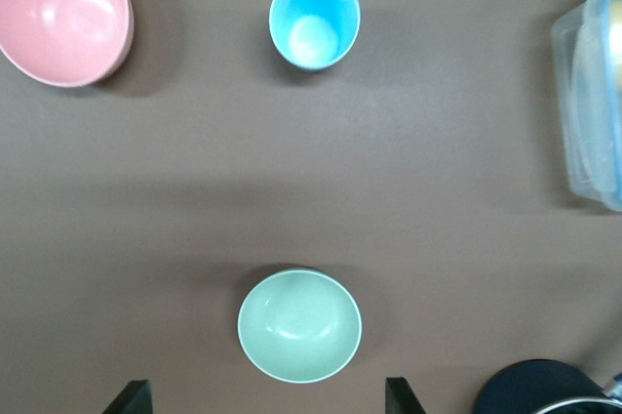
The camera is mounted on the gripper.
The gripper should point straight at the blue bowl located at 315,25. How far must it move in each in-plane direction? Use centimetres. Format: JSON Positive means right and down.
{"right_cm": 3.3, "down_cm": -24.9}

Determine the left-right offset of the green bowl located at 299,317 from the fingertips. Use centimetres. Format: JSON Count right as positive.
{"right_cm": 1.8}

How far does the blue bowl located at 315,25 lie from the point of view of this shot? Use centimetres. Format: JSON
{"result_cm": 40.1}

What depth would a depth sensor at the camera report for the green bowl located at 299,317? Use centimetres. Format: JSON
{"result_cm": 47.9}

